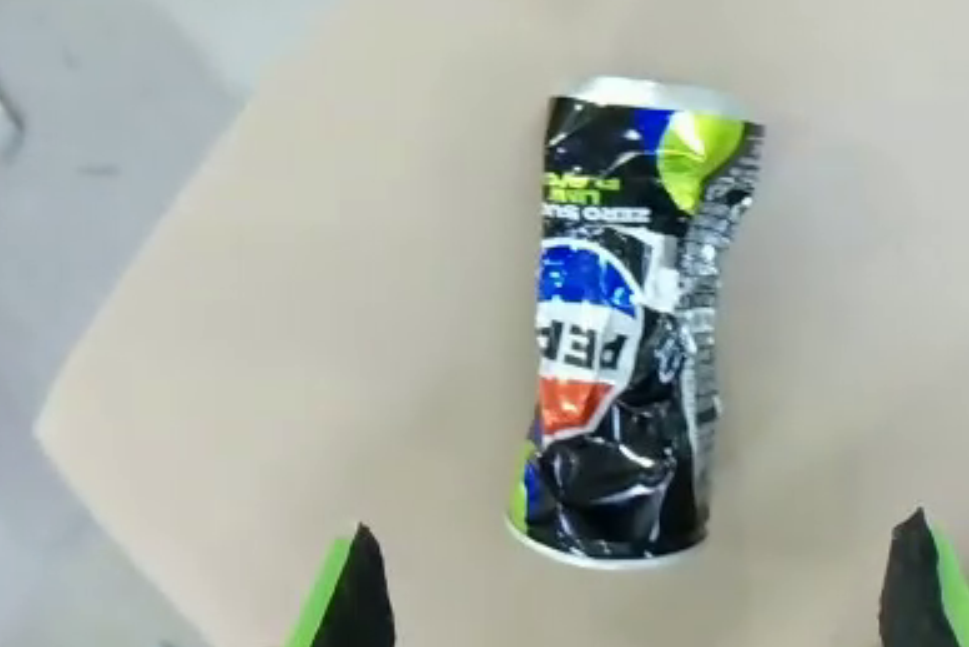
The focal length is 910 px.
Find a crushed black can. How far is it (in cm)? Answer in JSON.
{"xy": [650, 181], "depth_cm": 19.3}
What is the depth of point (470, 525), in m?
0.26
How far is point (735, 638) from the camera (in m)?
0.25
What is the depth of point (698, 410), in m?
0.21
